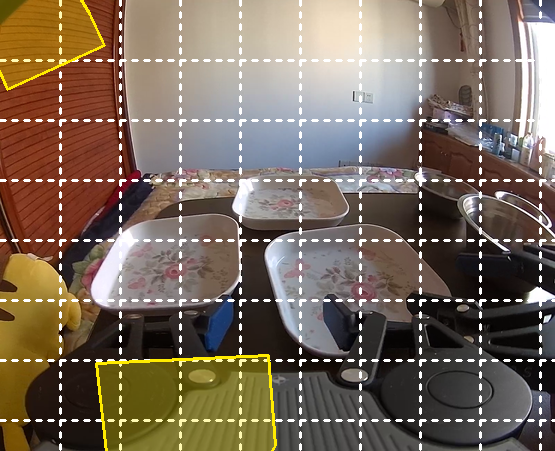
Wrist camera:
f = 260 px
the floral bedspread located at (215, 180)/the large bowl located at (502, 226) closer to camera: large bowl
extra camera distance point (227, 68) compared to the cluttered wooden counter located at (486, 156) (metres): 0.40
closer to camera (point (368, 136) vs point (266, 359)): point (266, 359)
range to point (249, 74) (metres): 1.61
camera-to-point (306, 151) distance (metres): 1.96
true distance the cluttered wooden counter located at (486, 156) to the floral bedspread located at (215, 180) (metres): 1.61
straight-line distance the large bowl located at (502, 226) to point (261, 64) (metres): 1.89
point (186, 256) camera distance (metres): 0.26
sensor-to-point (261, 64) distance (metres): 1.58
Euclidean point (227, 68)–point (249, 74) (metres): 0.17
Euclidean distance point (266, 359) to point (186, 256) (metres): 0.14
